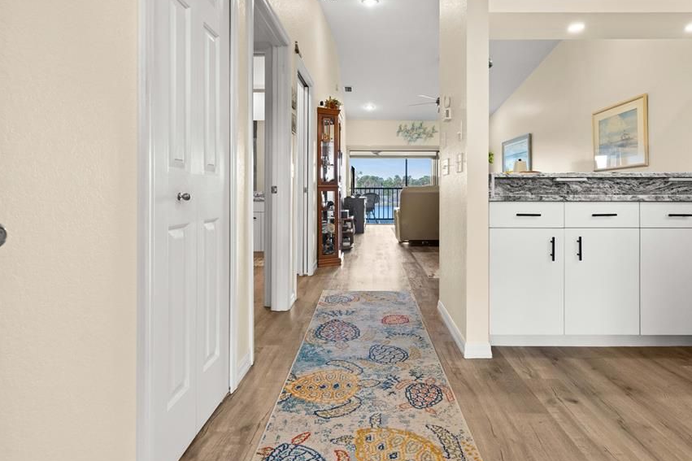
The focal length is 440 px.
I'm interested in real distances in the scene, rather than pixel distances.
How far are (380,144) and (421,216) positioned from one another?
14.0ft

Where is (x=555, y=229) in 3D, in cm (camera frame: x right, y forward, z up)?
(121, 246, 0)

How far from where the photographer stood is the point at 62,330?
0.90m

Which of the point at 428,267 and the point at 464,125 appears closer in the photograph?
the point at 464,125

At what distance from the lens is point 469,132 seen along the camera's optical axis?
93.0 inches

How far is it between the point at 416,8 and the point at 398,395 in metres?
4.55

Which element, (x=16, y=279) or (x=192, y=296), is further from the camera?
(x=192, y=296)

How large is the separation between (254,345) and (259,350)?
0.09 m

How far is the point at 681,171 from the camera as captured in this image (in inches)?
145

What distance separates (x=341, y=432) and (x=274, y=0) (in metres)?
2.65

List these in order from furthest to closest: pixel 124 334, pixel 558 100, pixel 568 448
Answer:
pixel 558 100 → pixel 568 448 → pixel 124 334

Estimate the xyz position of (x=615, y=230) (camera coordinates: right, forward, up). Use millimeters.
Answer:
(1563, 2453, 0)

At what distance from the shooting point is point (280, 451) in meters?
1.47

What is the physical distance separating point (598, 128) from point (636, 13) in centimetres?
273

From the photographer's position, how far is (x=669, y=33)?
2948mm

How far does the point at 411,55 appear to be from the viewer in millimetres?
6651

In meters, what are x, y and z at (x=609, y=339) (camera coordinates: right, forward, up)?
(1.56, 2.52, -0.64)

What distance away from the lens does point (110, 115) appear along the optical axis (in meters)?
1.08

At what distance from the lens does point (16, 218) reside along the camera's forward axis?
2.57 feet

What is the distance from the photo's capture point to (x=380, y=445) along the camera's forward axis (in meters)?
1.50

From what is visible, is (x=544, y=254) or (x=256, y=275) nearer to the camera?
(x=544, y=254)

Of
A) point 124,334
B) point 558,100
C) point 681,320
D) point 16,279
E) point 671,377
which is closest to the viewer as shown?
point 16,279

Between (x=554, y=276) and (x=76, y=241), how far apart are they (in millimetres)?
2338
